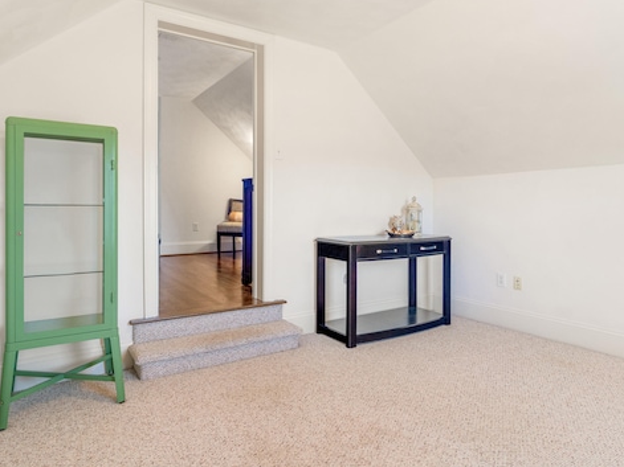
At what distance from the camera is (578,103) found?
2.73 metres

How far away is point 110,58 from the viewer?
2.53 meters

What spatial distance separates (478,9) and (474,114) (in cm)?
88

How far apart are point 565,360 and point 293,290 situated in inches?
76.0

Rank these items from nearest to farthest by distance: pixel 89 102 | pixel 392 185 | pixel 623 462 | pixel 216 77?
1. pixel 623 462
2. pixel 89 102
3. pixel 392 185
4. pixel 216 77

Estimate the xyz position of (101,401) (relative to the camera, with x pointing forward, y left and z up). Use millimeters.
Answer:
(2206, 1105, -879)

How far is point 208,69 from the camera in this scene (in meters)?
4.76

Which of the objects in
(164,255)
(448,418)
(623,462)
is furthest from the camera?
(164,255)

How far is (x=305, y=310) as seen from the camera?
344cm

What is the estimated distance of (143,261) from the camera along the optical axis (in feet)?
8.83

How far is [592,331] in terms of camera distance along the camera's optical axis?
3111 millimetres

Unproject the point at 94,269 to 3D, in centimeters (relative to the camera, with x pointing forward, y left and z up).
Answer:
(239, 125, -20)

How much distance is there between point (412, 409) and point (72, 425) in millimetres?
1642

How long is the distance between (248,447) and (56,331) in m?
1.12

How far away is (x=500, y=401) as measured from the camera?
229cm

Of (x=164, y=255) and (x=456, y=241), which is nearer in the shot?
(x=456, y=241)

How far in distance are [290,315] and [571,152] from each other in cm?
239

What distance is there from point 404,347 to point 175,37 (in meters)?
3.26

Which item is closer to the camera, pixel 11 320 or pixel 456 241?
pixel 11 320

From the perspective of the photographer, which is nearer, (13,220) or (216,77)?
(13,220)

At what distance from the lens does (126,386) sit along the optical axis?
2372mm

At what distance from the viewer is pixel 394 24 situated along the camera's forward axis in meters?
2.98

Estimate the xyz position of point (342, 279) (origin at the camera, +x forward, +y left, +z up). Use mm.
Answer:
(3662, -258, -394)
